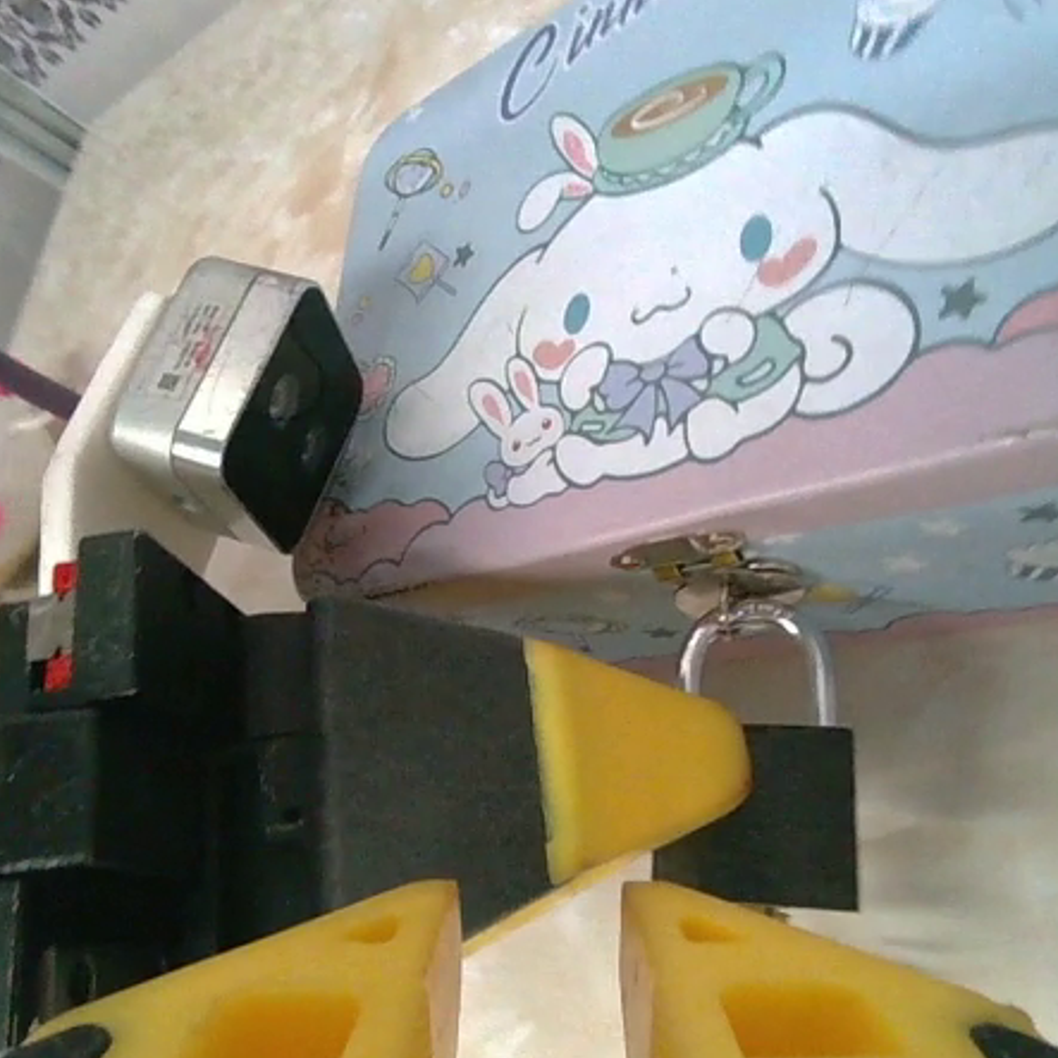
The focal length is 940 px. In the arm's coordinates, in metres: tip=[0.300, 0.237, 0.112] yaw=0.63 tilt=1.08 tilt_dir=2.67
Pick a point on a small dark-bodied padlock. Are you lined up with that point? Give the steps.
Small dark-bodied padlock: at (786, 849)
Where the gripper would land if lowered vertically: (732, 949)
Gap right in the picture ≈ -0.004 m
Gap up in the picture ≈ 0.017 m
Picture right, in the arm's axes = (cos(yaw), sin(yaw)) = (cos(0.63), sin(0.63)) = (0.808, 0.589)
Picture up, in the arm's axes = (-sin(yaw), cos(yaw)) = (-0.589, 0.808)
Move = gap right * picture right + gap up * picture up = -0.004 * (0.808, 0.589) + 0.017 * (-0.589, 0.808) = (-0.013, 0.011) m
New position = tip + move = (0.300, 0.237) + (-0.013, 0.011) = (0.287, 0.248) m
Distance to move = sqrt((-0.013)^2 + 0.011^2) = 0.017 m
Lined up (within 0.02 m)? 0.017 < 0.02, so yes
